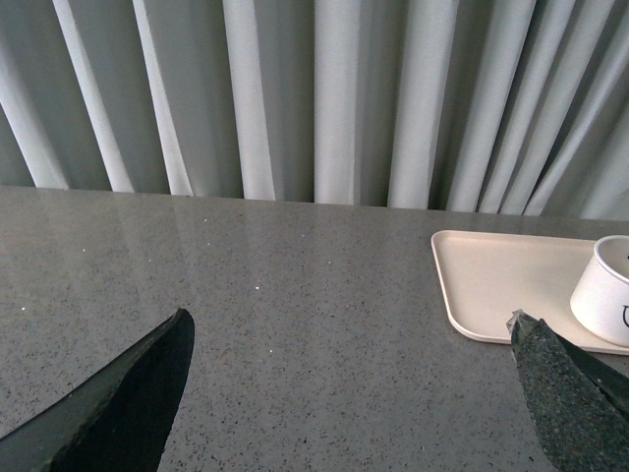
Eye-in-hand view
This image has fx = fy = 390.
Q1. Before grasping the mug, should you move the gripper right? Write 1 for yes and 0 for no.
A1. 1

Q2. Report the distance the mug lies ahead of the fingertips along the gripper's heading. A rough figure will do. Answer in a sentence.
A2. The mug is 230 millimetres ahead.

